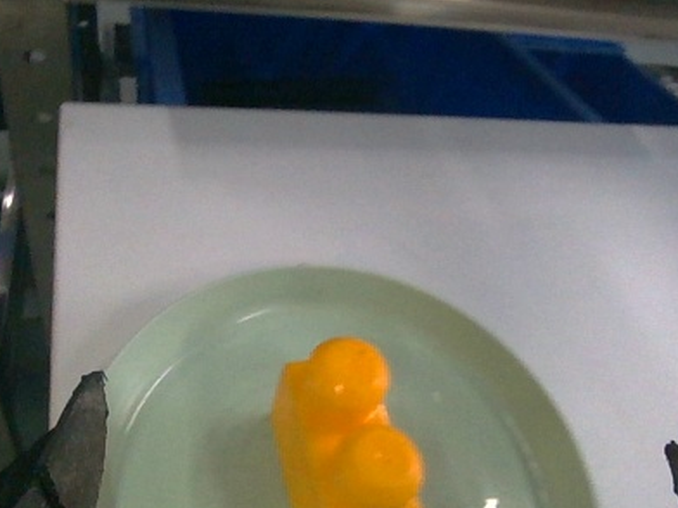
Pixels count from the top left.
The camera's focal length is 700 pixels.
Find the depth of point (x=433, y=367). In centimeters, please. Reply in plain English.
Seen from the camera, point (x=433, y=367) lies at a depth of 29.6 cm.
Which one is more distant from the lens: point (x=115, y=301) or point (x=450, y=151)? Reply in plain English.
Measured from the camera, the farther of point (x=115, y=301) and point (x=450, y=151) is point (x=450, y=151).
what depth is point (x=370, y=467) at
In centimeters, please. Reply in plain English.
The camera depth at point (x=370, y=467) is 19.7 cm.
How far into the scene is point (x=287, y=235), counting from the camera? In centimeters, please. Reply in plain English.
Measured from the camera, point (x=287, y=235) is 33.5 cm away.
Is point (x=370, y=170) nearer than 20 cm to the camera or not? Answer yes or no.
no
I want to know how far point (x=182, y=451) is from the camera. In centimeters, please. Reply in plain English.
The distance from the camera to point (x=182, y=451) comes out to 24.5 cm.
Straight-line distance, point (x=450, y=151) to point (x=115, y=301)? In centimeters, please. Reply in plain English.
A string stretched from point (x=450, y=151) to point (x=115, y=301) would measure 22.0 cm.
